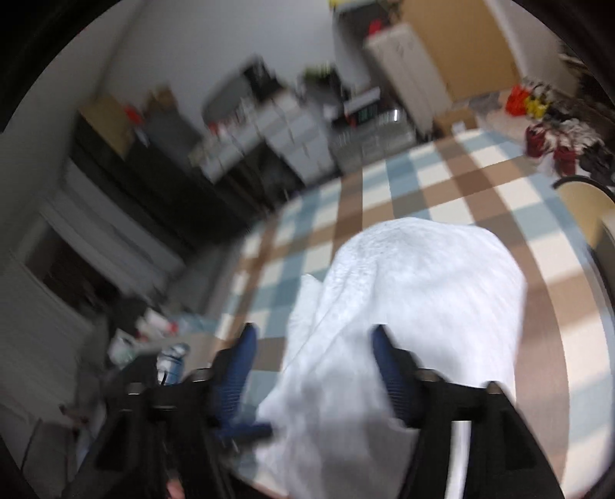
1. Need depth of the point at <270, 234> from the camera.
about 640 mm
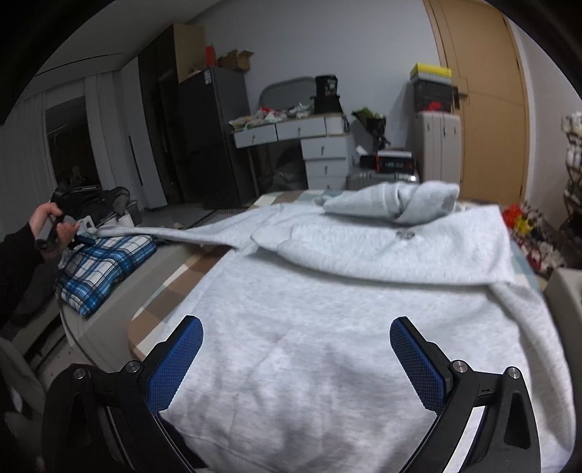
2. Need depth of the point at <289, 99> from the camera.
about 1639 mm
